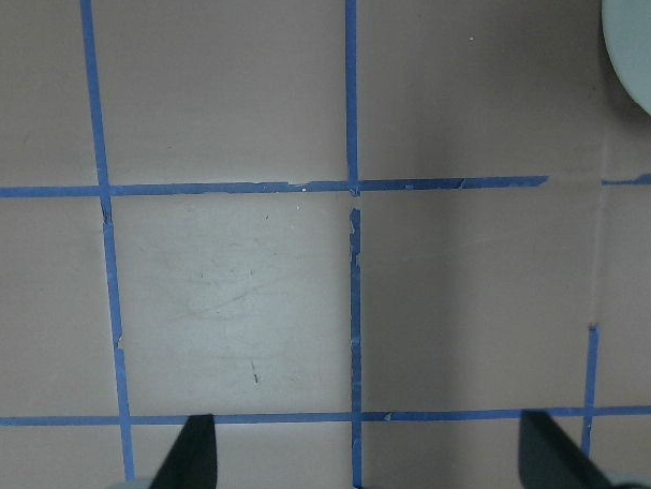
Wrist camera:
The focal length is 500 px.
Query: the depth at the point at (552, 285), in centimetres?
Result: 49.1
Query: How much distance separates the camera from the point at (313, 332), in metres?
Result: 0.499
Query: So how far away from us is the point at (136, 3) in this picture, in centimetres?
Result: 44.6
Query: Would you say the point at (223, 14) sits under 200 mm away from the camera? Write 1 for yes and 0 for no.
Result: 0
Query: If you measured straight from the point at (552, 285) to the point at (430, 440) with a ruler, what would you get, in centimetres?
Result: 20.2
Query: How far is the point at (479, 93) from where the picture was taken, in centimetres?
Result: 46.0
